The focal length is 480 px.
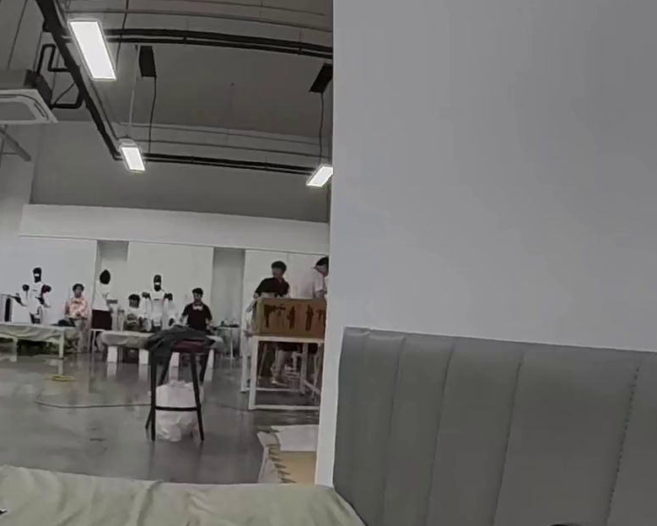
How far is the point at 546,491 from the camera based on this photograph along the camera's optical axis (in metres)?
0.355

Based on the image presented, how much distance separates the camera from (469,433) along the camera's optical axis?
1.519ft

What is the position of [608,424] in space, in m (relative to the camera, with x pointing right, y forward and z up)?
(0.219, 0.318, -0.116)

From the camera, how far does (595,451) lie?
0.323 m

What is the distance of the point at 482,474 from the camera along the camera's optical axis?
1.415ft

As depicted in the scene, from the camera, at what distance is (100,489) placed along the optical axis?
0.848 metres

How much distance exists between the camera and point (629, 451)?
0.294 meters

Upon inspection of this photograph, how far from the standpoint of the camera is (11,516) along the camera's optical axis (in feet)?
2.075

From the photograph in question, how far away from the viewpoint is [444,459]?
0.491 m

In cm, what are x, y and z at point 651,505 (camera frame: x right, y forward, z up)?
(23.5, 26.3, -16.0)

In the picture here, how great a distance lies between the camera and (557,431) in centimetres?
36.2

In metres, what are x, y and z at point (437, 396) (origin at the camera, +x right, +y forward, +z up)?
(0.126, 0.526, -0.148)
